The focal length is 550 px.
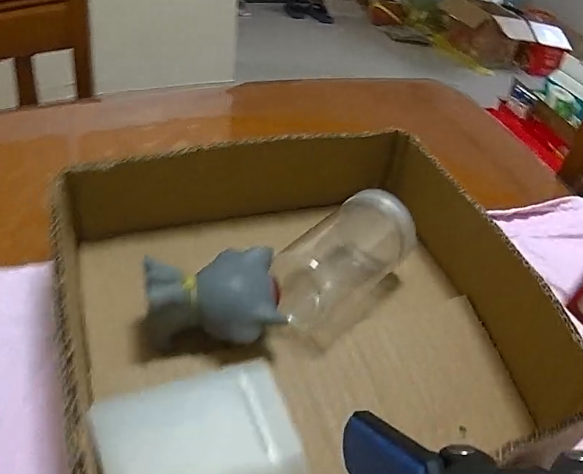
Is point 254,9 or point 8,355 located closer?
point 8,355

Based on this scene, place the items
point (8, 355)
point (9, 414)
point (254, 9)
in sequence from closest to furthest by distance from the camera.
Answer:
point (9, 414)
point (8, 355)
point (254, 9)

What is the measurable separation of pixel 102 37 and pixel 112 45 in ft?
0.167

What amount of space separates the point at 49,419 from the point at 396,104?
1.642 ft

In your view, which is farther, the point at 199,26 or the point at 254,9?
the point at 254,9

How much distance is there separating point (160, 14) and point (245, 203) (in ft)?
5.886

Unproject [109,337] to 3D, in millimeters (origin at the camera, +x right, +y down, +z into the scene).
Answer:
(-101, 56, 291)

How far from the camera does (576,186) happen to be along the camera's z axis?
2.057ft

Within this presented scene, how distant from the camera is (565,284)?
0.404 meters

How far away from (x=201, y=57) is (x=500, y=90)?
1.678 meters

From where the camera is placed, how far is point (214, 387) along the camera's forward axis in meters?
0.227

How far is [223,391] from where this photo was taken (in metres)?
0.227

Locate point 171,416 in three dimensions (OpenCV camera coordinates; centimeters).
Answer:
(-4.8, 7.4, 21.4)

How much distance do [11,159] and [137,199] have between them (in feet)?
0.591

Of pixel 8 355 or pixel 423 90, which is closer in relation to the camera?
pixel 8 355

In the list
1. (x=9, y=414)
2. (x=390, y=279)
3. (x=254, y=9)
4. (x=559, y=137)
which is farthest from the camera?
(x=254, y=9)

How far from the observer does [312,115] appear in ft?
1.838

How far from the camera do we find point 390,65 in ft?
9.159

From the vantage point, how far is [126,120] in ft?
1.674

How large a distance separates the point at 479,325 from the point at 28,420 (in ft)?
0.905

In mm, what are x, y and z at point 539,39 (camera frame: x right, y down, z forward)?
(1575, -1207, 2973)

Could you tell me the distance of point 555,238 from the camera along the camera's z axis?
17.85 inches

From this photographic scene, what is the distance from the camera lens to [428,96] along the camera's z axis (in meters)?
0.647
